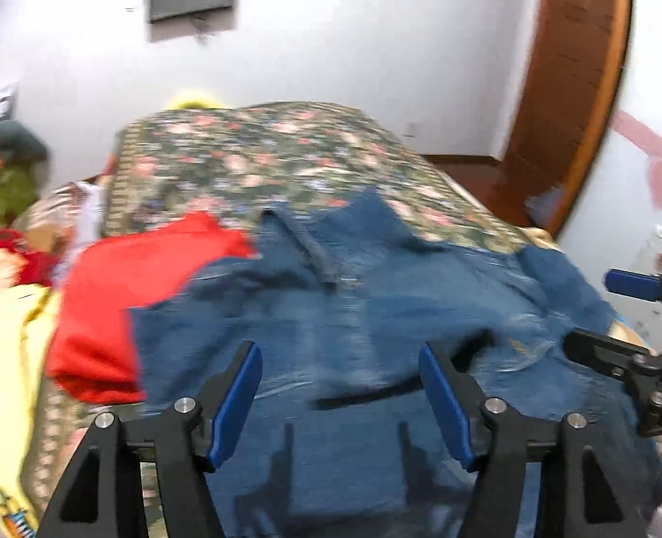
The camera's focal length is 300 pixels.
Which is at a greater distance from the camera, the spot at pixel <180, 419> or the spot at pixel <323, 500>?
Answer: the spot at pixel <323, 500>
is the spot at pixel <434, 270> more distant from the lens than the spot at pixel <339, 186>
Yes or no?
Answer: no
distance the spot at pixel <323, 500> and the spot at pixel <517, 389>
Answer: 181 millimetres
